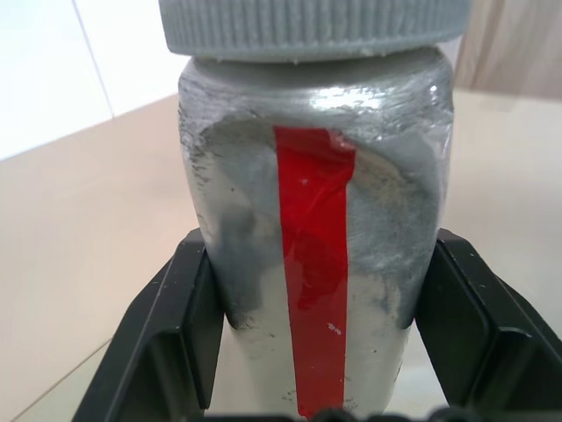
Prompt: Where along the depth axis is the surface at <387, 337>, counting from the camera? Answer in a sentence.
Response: In camera coordinates, the surface at <387, 337> has a depth of 3.1 inches.

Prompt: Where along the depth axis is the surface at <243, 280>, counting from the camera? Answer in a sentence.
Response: In camera coordinates, the surface at <243, 280> has a depth of 2.8 inches.

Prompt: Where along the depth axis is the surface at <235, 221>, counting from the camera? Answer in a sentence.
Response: In camera coordinates, the surface at <235, 221> has a depth of 2.5 inches.

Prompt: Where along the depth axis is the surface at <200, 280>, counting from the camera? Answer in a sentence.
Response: In camera coordinates, the surface at <200, 280> has a depth of 2.7 inches.

